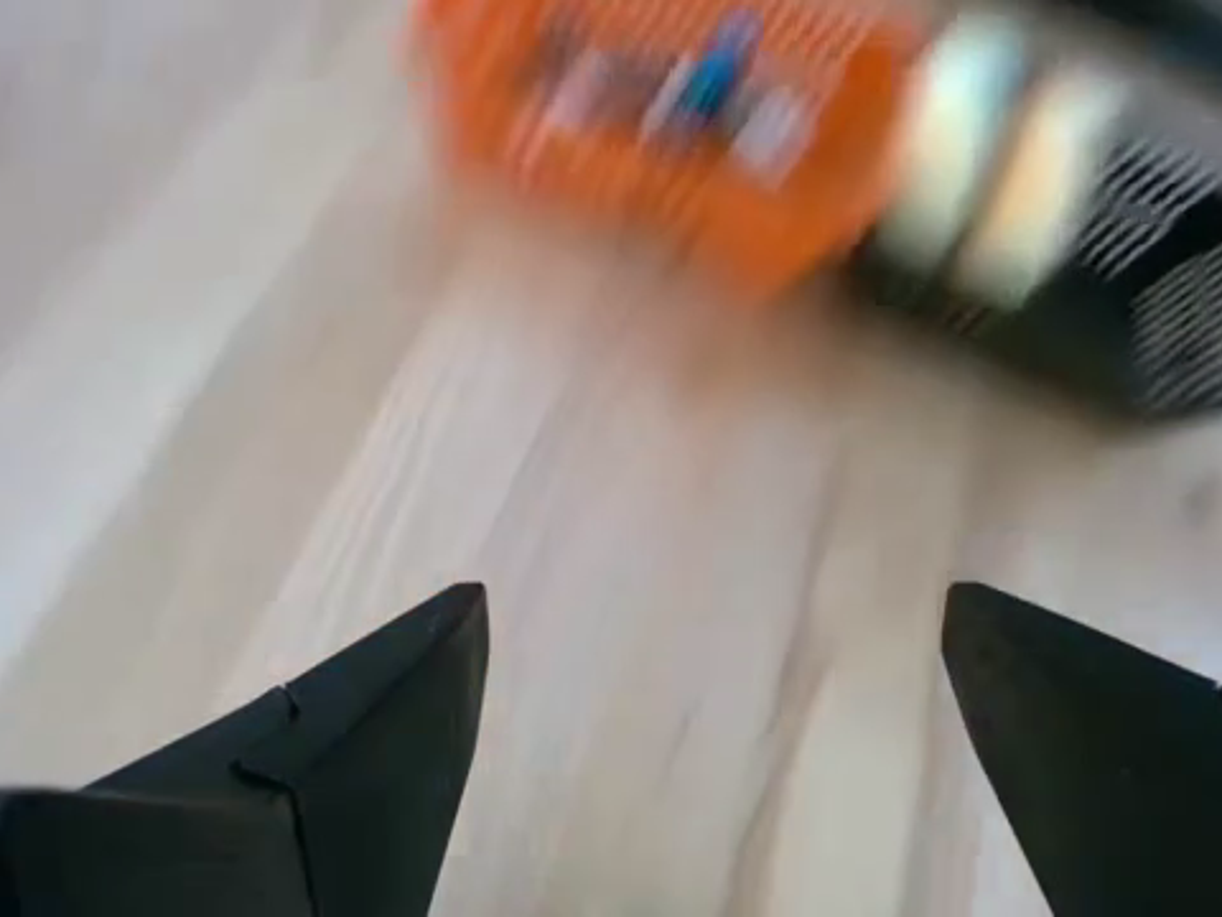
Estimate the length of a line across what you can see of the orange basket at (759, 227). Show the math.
Actual size ≈ 15.7 cm
Opposite edges: (446, 149), (887, 149)
Size in pixels = 887 − 446 = 441 px
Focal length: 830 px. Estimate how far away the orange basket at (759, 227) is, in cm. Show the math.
Distance from the camera = focal length × actual size / size in pixels = 830 × 15.7 / 441 = 29.5 cm
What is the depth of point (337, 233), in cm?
27.9
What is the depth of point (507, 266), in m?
0.29
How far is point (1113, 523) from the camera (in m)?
0.31
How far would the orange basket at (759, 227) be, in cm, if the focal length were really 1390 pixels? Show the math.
Distance from the camera = focal length × actual size / size in pixels = 1390 × 15.7 / 441 = 49.5 cm
